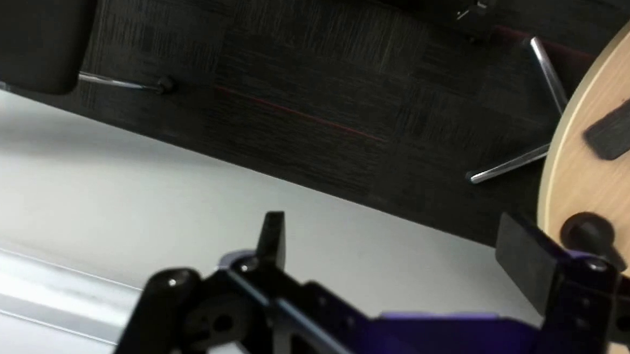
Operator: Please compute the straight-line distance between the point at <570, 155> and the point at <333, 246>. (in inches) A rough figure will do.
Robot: 20 in
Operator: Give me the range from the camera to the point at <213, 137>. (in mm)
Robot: 1362 mm
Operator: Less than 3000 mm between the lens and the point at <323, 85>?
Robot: yes
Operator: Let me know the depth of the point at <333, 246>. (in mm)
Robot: 904 mm
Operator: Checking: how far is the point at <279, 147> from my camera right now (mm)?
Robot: 1355 mm
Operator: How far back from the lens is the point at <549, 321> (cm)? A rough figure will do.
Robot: 8 cm
